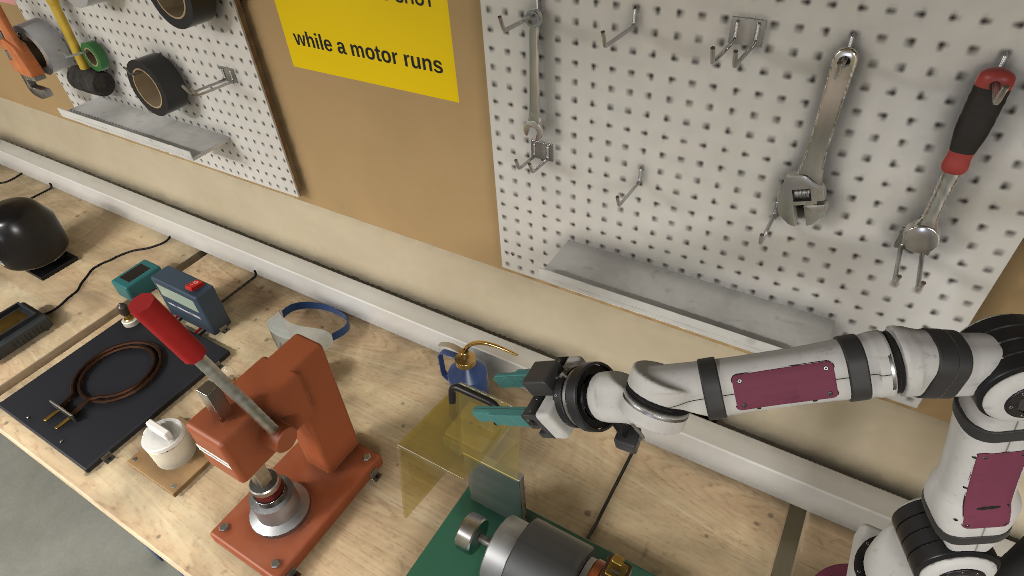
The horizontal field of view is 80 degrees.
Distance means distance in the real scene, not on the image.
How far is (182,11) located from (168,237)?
80.5 centimetres

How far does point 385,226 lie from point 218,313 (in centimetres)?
47.2

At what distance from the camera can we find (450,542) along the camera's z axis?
967 mm

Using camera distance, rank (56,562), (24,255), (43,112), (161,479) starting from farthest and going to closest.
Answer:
1. (56,562)
2. (43,112)
3. (24,255)
4. (161,479)

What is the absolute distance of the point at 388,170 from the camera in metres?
1.142

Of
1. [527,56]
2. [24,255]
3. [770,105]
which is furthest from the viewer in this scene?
[24,255]

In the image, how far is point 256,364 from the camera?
93.3cm

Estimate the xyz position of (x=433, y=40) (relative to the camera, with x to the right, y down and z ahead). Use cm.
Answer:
(-11.6, -36.6, 90.8)

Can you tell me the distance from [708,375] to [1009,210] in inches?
15.47

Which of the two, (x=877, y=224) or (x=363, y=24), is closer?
(x=877, y=224)

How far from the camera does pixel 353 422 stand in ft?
3.973

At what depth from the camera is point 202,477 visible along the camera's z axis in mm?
1136

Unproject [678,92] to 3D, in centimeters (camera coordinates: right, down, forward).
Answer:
(20.0, -23.5, 73.9)

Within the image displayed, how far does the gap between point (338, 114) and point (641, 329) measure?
0.668 metres

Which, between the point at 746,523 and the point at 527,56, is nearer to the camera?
the point at 527,56

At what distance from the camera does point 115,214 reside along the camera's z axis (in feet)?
5.970

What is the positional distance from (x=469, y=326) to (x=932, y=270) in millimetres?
826

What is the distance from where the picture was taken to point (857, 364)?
19.32 inches

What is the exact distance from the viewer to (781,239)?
78.6 centimetres

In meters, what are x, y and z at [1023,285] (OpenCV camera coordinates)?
(0.576, -0.003, 0.691)

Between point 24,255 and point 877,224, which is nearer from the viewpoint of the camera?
point 877,224

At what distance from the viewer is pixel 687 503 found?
1048 millimetres

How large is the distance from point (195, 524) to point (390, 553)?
1.166 feet
